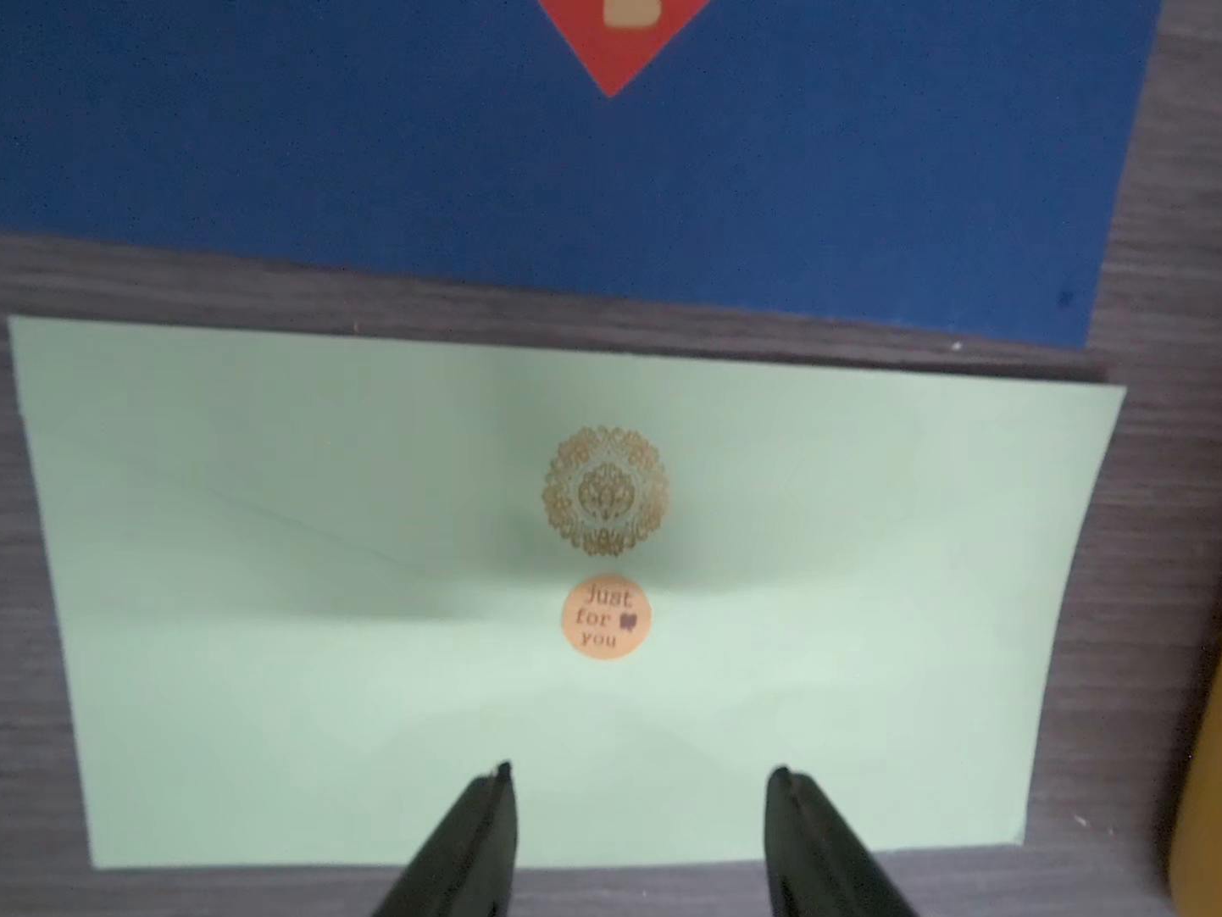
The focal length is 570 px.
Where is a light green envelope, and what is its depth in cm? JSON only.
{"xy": [313, 566], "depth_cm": 11.7}
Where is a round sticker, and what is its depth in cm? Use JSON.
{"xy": [607, 608], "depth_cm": 12.5}
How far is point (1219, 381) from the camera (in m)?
0.128
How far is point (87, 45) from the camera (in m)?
0.095
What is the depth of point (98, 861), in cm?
12.5
